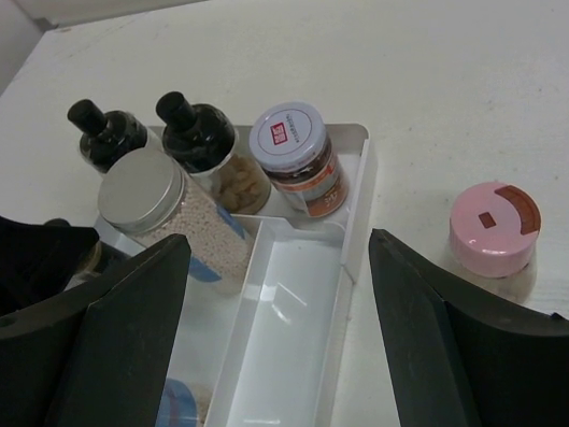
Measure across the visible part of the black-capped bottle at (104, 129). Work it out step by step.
Physical span ≈ 5.3 cm
Edge pixels: (80, 143), (132, 115)
Apparent span = √((132 − 80)² + (143 − 115)²) = 59 px
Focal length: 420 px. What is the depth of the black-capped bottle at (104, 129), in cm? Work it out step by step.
Depth = focal length × physical span / apparent span = 420 × 5.3 / 59 = 37.7 cm
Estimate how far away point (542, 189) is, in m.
0.340
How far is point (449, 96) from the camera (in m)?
0.418
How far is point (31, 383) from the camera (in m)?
0.060
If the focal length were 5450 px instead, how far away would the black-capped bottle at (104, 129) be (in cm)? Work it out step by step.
Depth = focal length × physical span / apparent span = 5450 × 5.3 / 59 = 489.6 cm
